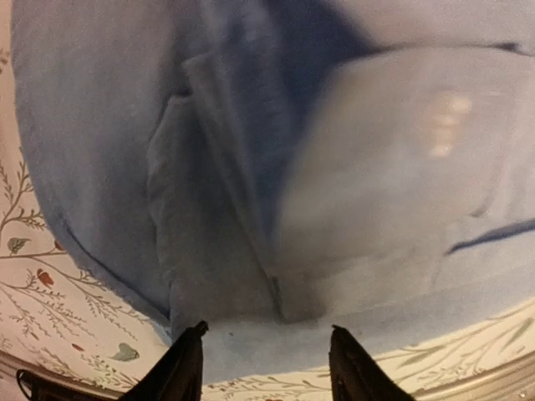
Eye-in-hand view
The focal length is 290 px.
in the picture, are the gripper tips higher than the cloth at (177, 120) No.
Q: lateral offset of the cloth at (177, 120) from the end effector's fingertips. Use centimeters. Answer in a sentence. The left-right offset of the cloth at (177, 120) with respect to the end effector is 2.6 centimeters left.
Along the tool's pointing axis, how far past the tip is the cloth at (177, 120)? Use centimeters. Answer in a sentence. The axial distance from the jaws to the cloth at (177, 120) is 2.0 centimeters.
